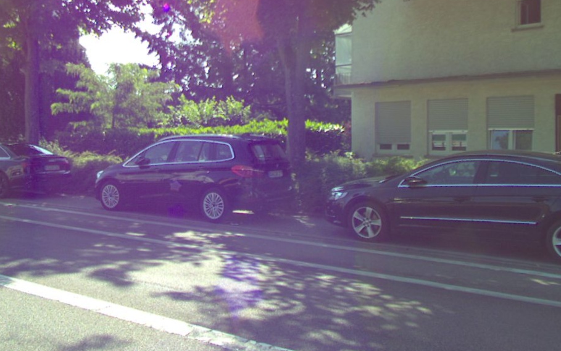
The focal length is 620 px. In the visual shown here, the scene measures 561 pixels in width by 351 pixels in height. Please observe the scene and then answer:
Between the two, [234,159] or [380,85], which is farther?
[380,85]

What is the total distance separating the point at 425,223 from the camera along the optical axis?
368 inches

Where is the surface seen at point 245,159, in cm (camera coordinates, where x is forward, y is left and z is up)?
(1134, 67, 29)

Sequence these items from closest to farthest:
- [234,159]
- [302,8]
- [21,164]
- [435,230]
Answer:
[435,230], [234,159], [302,8], [21,164]

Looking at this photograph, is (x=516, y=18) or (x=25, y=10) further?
(x=516, y=18)

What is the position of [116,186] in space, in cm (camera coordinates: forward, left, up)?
(1274, 345, -26)

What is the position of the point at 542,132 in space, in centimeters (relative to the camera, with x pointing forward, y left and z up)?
(1840, -699, 120)

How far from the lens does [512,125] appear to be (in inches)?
746

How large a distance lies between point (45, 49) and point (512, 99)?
15.6 m

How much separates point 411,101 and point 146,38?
64.1 ft

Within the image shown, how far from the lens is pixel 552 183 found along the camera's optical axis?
28.7ft

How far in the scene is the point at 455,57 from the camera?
19.7 meters

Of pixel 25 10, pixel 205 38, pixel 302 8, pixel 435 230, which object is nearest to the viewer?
pixel 435 230

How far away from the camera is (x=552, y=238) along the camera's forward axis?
8883 mm

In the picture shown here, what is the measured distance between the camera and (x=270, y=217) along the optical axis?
12.3 meters

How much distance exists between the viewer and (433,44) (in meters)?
20.1

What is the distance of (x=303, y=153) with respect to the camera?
14013 millimetres

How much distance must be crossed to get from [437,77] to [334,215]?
10.9 meters

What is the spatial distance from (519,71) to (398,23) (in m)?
4.58

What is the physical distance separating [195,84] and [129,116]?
1299 cm

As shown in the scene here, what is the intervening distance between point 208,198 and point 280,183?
1.35 metres

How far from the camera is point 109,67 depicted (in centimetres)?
2208

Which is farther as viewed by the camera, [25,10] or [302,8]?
[25,10]
